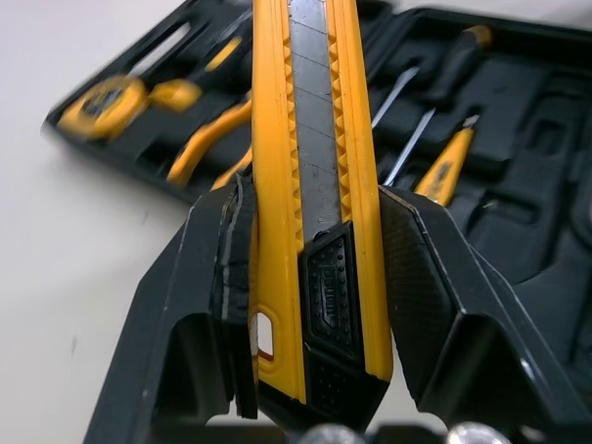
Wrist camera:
Where along the depth axis is the knife seen at (315, 136), counting from the camera (inches)? roughly 3.6 inches
Let me know the depth of the spot at pixel (472, 143). [inches] roughly 8.9 inches
Distance of the spot at pixel (322, 32) from the lens (inches)? roughly 4.0 inches
What depth would a depth sensor at the camera report for the spot at pixel (457, 209) (inches)? roughly 8.2 inches
